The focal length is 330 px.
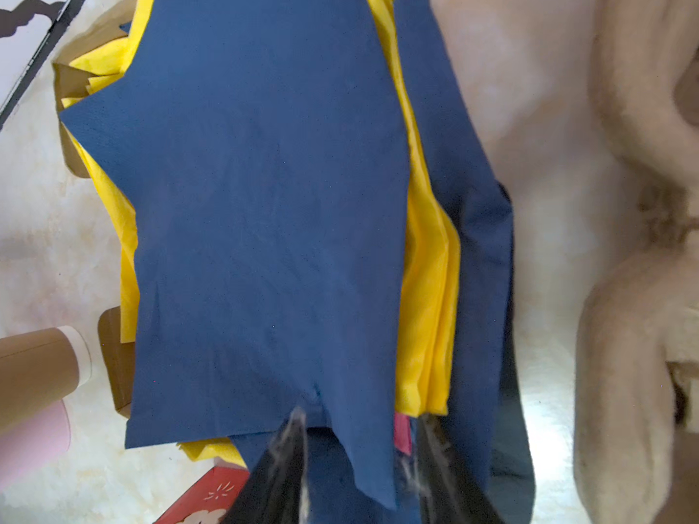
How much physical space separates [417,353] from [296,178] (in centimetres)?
8.0

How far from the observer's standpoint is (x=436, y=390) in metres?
0.097

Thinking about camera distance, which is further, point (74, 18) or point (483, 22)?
point (74, 18)

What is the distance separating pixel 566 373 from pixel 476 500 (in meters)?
0.112

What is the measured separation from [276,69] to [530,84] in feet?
0.341

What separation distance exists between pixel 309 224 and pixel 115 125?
140 mm

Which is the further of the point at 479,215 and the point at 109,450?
the point at 109,450

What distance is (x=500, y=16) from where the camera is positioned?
0.131m

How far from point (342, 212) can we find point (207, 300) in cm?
10.2

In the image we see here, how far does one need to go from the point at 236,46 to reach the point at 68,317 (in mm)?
358

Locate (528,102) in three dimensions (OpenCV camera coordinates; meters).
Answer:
(0.075, -0.063, 0.133)

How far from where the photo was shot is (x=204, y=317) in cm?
18.0

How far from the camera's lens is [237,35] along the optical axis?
13.0cm

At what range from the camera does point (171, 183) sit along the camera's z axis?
0.185 metres

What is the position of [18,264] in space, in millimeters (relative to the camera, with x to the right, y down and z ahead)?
(-377, 2, 385)

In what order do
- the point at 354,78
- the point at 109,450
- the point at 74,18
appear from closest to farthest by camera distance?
the point at 354,78 < the point at 74,18 < the point at 109,450

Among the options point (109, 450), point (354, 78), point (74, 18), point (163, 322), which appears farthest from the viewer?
point (109, 450)

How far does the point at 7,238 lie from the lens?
0.385m

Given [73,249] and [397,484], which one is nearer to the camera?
[397,484]

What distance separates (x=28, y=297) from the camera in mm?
388

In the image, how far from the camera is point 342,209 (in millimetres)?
118

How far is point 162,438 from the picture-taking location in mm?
179

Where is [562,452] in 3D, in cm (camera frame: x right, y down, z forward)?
(10.1, 8.4, 15.7)
